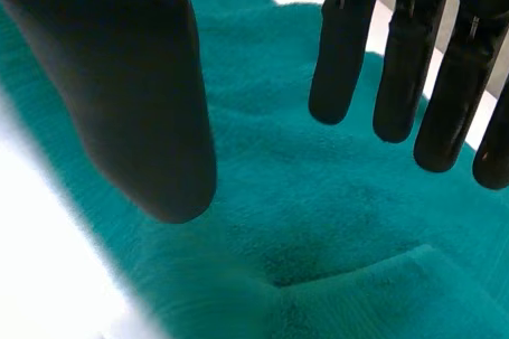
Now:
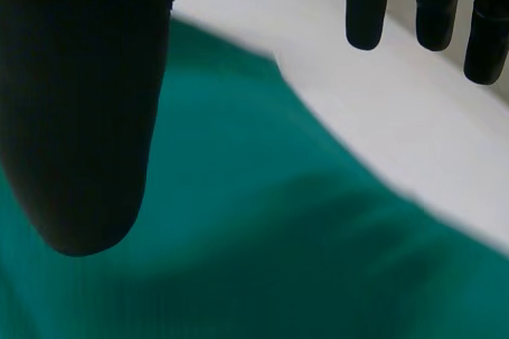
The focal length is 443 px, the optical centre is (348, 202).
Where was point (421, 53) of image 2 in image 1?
hidden
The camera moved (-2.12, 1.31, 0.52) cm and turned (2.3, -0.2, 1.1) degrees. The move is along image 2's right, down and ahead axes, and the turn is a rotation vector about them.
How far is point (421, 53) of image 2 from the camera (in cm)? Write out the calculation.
In image 1: hidden, so can't triangulate
Depth by eye ≈ 66.8 cm
